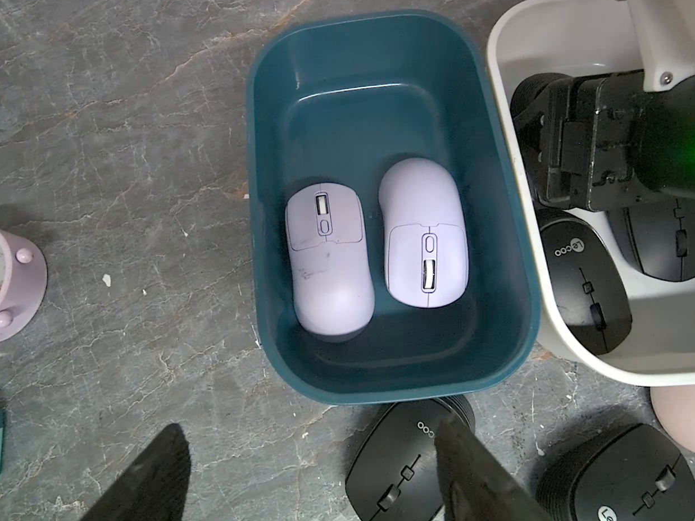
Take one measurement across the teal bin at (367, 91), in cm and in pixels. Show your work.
Physical size ≈ 24.7 cm
Edge pixels: (364, 16), (409, 398)
Apparent size = √((409 − 364)² + (398 − 16)²) = 385 px
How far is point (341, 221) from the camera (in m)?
0.270
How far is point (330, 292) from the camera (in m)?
0.257
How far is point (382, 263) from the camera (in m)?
0.291
